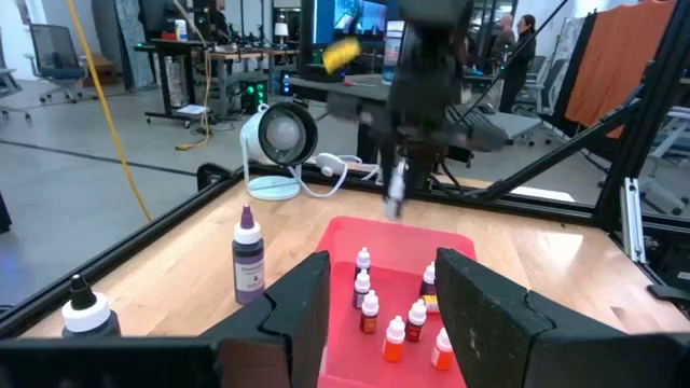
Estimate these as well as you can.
Tell me the distance from the viewpoint to the white cap @ (82, 318). Report lengths in cm. Answer: I'd say 25.2 centimeters.
Up or down in my own frame, to aim at the white cap @ (82, 318)? Answer: That's a move down.
How far left/right must the TCP travel to sit in line with the white cap @ (82, 318), in cm? Answer: Roughly 20.5 centimeters to the left for the white cap @ (82, 318).
